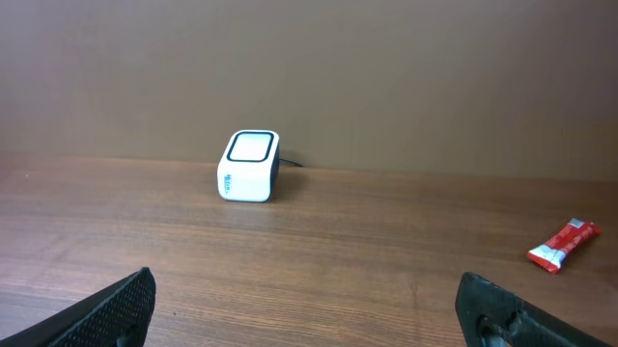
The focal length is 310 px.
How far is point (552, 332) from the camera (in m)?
0.061
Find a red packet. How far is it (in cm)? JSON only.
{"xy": [564, 245], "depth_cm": 39.0}
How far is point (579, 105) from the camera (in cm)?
52.5
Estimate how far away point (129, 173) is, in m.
0.631
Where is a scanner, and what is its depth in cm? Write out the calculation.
Location: (249, 167)
Edges: (223, 198), (278, 138)
Size in pixels = √((278 - 223)² + (198 - 138)²) = 81 px
Actual size ≈ 14.1 cm
Depth = focal length · actual size / size in pixels = 310 · 14.1 / 81 = 54.0 cm
